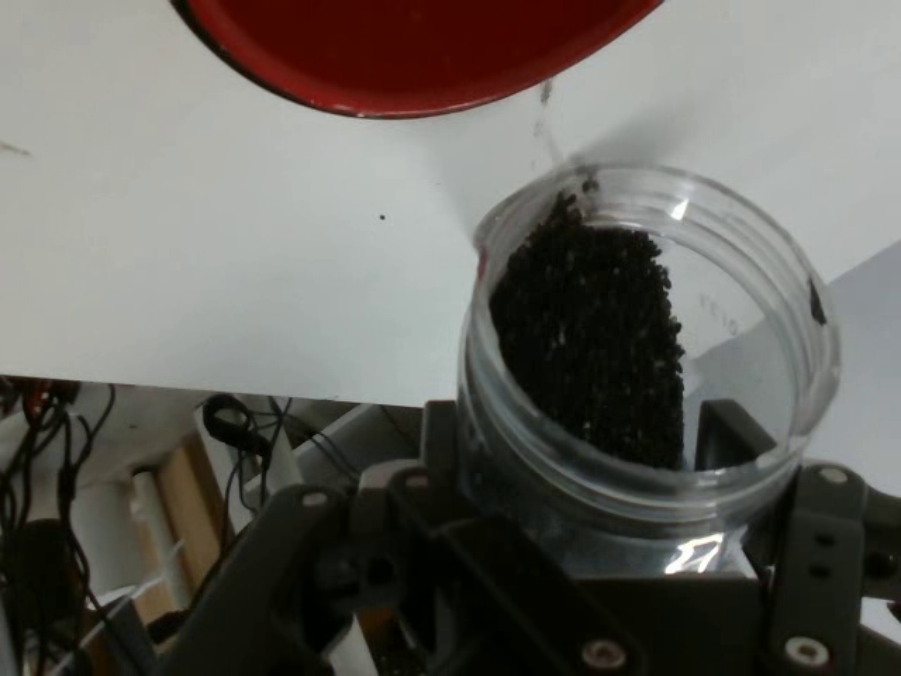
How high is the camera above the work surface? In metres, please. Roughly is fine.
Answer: 0.21 meters
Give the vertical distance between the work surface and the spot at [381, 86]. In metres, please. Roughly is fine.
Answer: 0.06 meters
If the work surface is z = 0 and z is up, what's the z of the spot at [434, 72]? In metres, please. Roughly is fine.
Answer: 0.06 meters
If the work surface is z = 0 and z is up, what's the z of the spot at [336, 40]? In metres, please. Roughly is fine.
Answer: 0.05 meters
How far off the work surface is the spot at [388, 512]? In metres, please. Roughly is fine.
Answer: 0.17 meters
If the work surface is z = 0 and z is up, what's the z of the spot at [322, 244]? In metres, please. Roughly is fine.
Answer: 0.00 meters
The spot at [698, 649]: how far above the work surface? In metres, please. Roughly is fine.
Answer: 0.21 meters
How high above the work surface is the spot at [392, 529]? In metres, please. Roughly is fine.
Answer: 0.17 meters
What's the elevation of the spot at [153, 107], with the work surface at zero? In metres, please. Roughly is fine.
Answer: 0.00 meters
